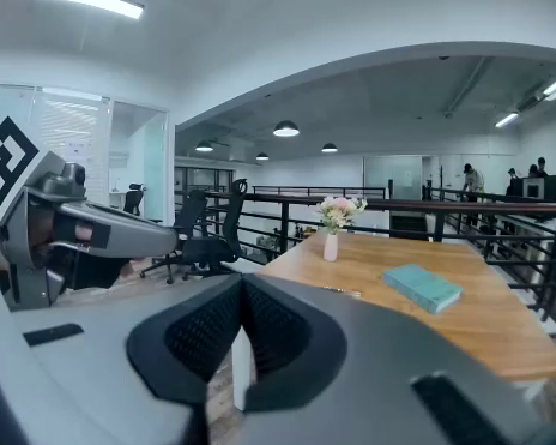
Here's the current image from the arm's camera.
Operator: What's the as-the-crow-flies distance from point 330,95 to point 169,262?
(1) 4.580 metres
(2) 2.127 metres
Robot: 1
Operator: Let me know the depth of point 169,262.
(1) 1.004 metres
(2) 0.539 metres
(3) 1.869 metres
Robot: 3
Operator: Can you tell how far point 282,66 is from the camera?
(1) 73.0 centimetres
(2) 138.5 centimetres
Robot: 2
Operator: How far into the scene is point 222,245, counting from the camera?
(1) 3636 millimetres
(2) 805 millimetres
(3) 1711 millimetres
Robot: 3
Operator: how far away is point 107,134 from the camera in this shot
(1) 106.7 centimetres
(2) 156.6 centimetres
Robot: 2
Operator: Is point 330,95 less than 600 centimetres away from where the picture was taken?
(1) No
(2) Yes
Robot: 2
